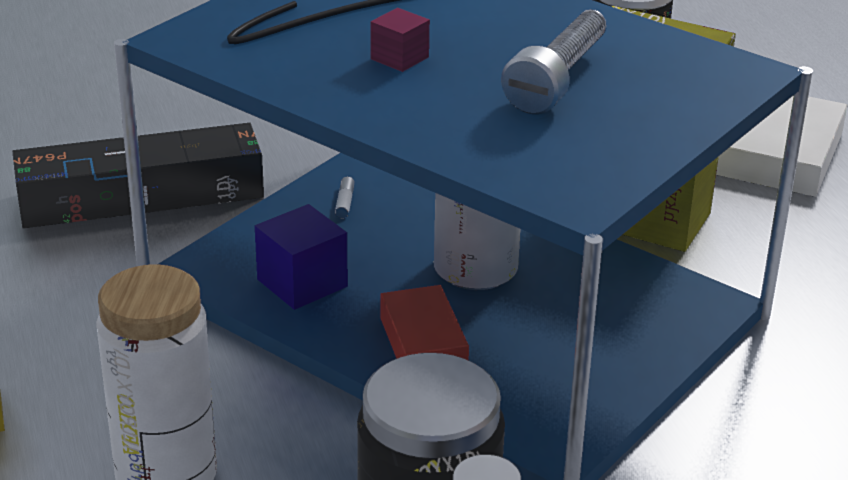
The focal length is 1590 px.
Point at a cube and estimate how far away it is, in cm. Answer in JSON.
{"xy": [301, 256], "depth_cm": 107.7}
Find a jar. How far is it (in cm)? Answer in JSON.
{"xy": [427, 418], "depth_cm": 81.3}
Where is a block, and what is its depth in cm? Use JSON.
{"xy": [422, 323], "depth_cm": 104.9}
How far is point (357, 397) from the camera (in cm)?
103.9
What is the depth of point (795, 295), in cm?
114.4
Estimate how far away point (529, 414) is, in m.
1.008
